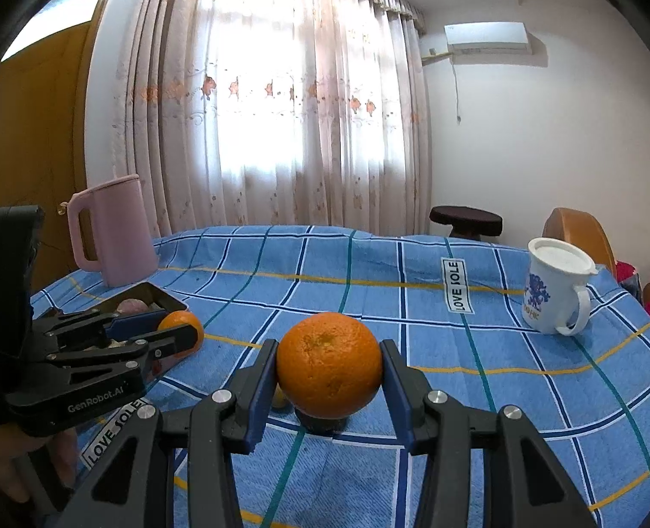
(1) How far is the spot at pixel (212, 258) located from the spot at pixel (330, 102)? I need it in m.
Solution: about 1.348 m
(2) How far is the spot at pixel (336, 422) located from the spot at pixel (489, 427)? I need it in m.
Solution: about 0.126 m
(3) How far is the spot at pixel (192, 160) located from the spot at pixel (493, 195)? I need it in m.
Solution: about 2.321 m
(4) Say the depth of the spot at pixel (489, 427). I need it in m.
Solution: about 0.059 m
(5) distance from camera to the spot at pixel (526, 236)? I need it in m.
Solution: about 1.822 m
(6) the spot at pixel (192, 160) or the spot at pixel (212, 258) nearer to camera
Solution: the spot at pixel (212, 258)
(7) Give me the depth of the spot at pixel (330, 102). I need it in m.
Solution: about 1.377 m
